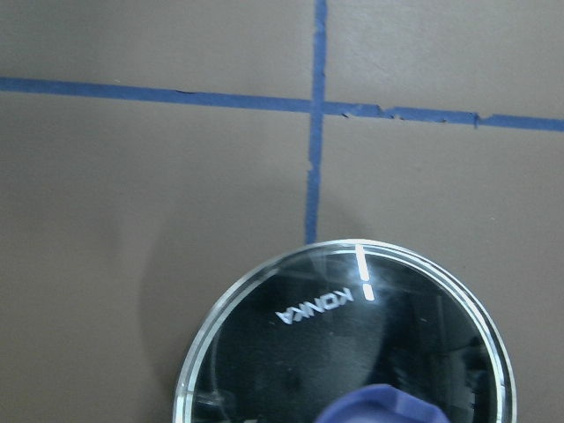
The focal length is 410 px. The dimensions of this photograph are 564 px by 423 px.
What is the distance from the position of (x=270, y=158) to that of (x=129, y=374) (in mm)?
184

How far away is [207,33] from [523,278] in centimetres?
30.6

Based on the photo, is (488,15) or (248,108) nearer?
(248,108)

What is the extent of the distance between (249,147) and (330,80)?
80 millimetres

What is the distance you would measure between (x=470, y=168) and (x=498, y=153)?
1.04 inches

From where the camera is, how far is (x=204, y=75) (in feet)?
0.995

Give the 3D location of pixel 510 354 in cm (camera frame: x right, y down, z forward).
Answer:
(17.5, 10.8, 31.4)

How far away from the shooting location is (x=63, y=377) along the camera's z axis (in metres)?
0.283

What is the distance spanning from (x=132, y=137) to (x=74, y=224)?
0.243 ft

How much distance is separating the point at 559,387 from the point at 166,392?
0.975 ft

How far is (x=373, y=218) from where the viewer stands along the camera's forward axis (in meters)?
0.309

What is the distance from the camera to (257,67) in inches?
12.08

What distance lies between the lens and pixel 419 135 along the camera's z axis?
0.316 metres

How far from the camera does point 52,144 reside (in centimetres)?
29.1

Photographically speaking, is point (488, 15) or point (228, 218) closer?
point (228, 218)

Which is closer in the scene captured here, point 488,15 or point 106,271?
point 106,271

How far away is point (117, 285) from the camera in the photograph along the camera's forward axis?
0.290m

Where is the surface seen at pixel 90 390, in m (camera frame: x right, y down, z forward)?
(-0.134, 0.123, 0.284)

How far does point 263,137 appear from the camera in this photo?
305mm

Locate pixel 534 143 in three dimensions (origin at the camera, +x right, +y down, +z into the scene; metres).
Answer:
(0.200, -0.056, 0.324)

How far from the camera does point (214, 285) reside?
29.7 centimetres
